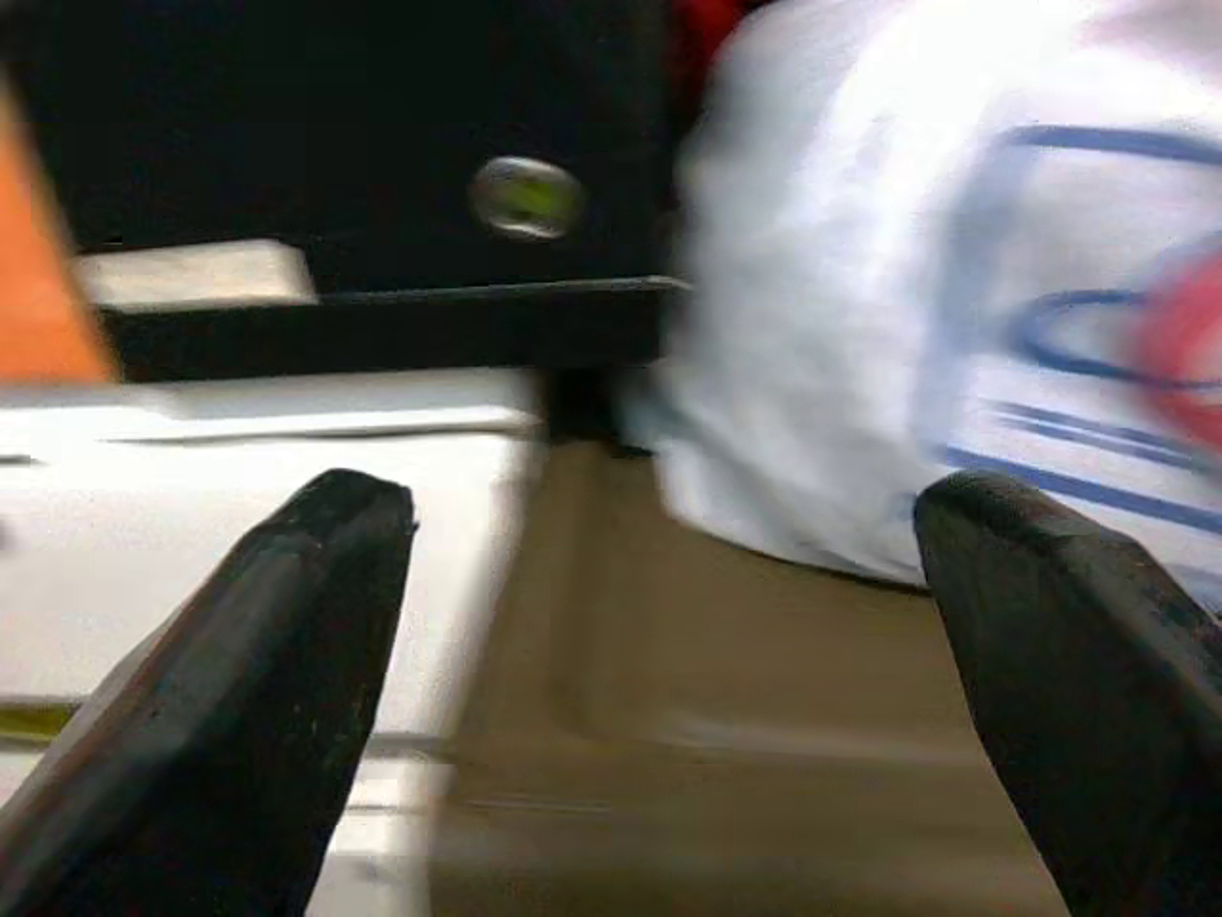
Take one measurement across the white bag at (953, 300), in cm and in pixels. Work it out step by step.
Real size ≈ 14.0 cm
Edge pixels: (690, 300), (1144, 300)
Size in the image = 1144 − 690 = 454 px
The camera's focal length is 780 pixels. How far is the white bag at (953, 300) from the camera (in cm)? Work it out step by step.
Distance = focal length × real size / size in the image = 780 × 14.0 / 454 = 24.1 cm
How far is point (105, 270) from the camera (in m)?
0.261
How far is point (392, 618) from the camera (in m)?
0.092
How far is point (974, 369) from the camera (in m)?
0.241
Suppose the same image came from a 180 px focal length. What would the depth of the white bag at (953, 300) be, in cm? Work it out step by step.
Distance = focal length × real size / size in the image = 180 × 14.0 / 454 = 5.6 cm
